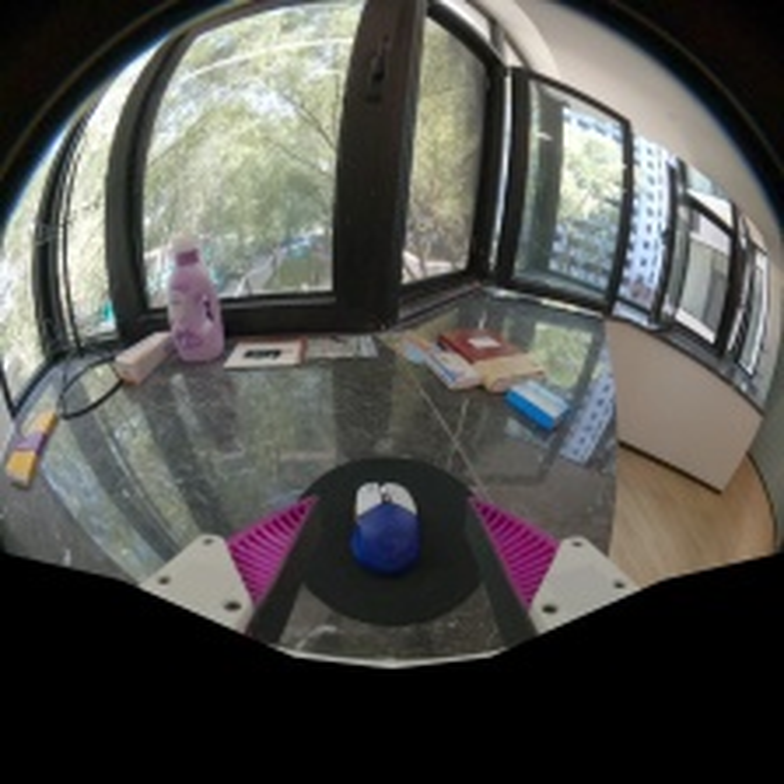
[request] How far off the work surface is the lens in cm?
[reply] It's 29.0 centimetres up.
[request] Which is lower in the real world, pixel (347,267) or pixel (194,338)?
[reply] It's pixel (194,338).
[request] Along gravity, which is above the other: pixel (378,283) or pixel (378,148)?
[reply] Pixel (378,148) is higher.
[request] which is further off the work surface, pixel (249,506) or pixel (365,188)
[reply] Pixel (365,188) is higher.
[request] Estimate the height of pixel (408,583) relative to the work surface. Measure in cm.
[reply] It's 0.0 centimetres up.
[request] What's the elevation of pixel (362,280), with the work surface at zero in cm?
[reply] Its height is 13.2 centimetres.
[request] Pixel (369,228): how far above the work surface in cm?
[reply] It's 25.0 centimetres up.
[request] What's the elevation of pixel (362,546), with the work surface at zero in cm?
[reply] Its height is 2.6 centimetres.
